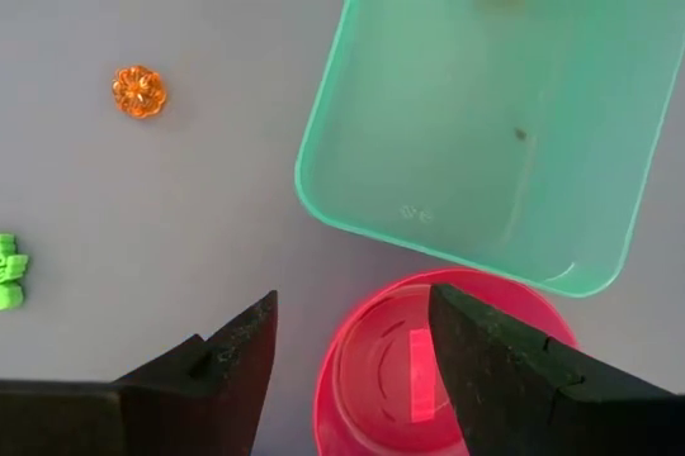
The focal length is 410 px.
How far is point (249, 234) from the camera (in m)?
0.206
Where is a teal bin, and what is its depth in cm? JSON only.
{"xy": [492, 139], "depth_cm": 21.6}
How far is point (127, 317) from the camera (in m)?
0.202
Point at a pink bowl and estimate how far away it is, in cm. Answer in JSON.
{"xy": [396, 379], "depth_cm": 21.0}
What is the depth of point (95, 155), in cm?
19.8
